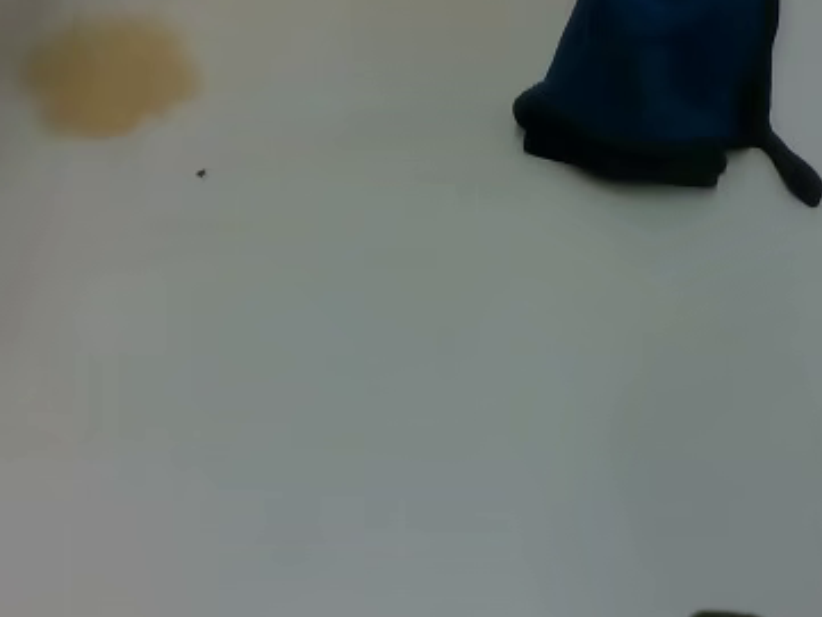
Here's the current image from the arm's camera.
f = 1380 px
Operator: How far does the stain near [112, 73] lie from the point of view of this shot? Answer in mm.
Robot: 626 millimeters
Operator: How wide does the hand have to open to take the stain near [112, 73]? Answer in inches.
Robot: 2.8 inches
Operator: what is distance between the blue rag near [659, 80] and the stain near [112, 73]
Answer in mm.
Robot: 245 millimeters
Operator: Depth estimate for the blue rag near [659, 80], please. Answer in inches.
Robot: 23.8 inches
